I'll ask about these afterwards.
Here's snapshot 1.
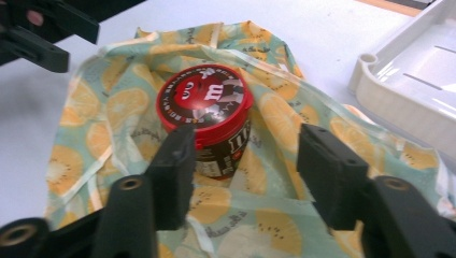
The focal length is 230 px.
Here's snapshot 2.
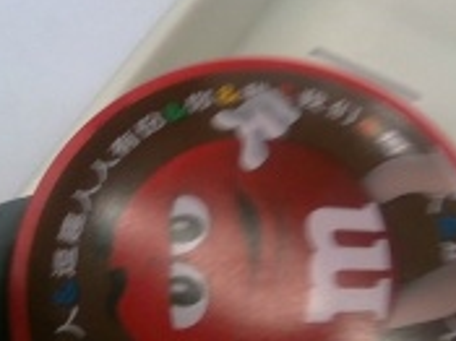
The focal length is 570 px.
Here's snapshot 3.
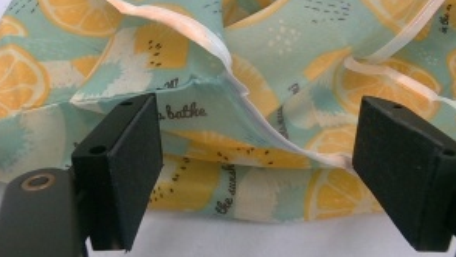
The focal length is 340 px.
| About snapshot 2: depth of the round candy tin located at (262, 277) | 0.074 m |
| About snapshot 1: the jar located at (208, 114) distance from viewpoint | 0.149 m |
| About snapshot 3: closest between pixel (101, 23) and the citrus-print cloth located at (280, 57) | The citrus-print cloth located at (280, 57) |
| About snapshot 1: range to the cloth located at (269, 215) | 0.145 m |
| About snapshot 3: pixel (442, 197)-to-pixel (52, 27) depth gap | 0.077 m |
